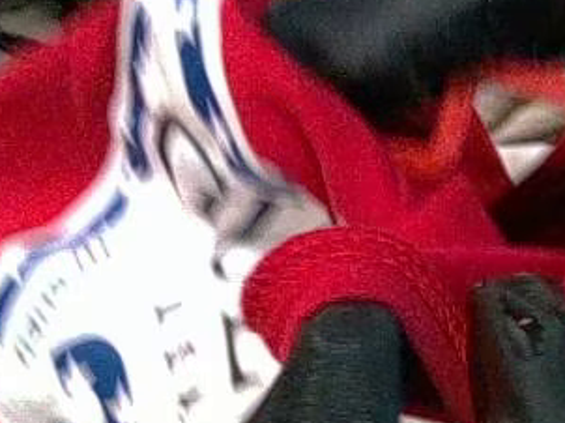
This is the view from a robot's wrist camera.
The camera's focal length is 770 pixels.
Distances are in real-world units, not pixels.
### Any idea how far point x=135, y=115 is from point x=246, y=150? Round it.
approx. 5 centimetres

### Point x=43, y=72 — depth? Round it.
approx. 22 centimetres

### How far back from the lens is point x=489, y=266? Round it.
approx. 11 centimetres

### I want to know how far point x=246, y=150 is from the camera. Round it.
approx. 16 centimetres

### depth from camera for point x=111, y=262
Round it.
approx. 23 centimetres

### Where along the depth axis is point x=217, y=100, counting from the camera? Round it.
approx. 16 centimetres

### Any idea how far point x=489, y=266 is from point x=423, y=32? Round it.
approx. 6 centimetres

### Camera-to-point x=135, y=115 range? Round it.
approx. 20 centimetres

